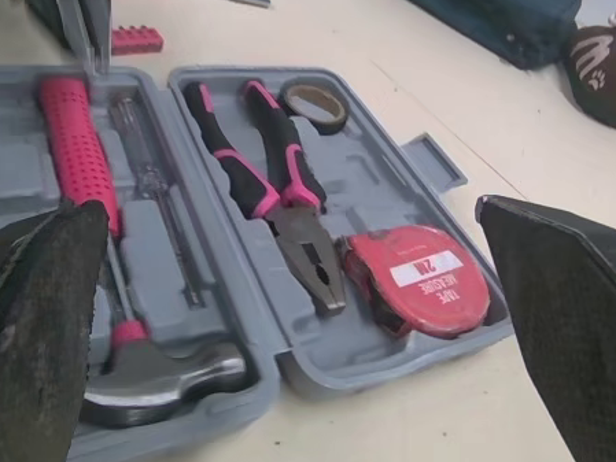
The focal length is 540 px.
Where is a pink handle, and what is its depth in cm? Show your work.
Position in the image: (76, 150)
Opposite edges: (55, 164), (103, 152)
Span in the image = √((103 - 55)² + (164 - 152)²) = 49 px
Actual span ≈ 2.1 cm
Distance from the camera = focal length × actual span / span in the image = 540 × 2.1 / 49 = 23.1 cm
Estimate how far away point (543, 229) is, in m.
0.080
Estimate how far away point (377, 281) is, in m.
0.223
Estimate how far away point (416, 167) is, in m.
0.301
